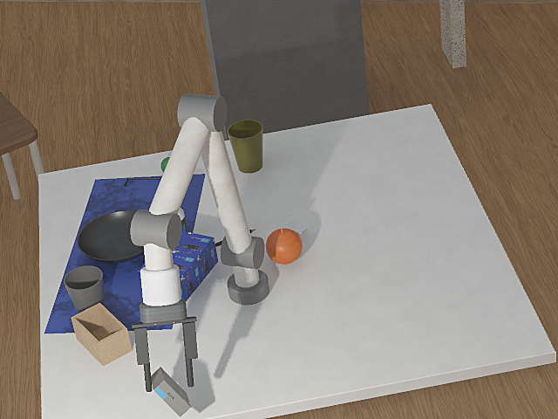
- How much greater is the camera distance to point (164, 72) than to the box at pixel (170, 392) (feet)? No need to be exact. Tell me briefly.
- Just about 10 feet.
- What's the 3D distance the bin at pixel (101, 333) to the bowl at pixel (110, 238) (feet)? No need to be exact. Tell me briefly.
- About 1 foot.
- depth from camera for the bin at pixel (101, 333)
Answer in feet. No need to be exact. Tell me briefly.
- The bin at pixel (101, 333) sits about 9 feet away.
- What's the depth of the cup at pixel (85, 287) in this frame (feet)? No need to be exact. Tell me briefly.
- The cup at pixel (85, 287) sits about 9 feet away.
- Report the depth value at the bowl at pixel (110, 238). Answer in feet. No need to be exact. Tell me briefly.
- Around 10 feet.
- I want to know how far point (458, 201) is from the camera. Answer in feet. No need to be exact. Tell me briefly.
- About 10 feet from the camera.
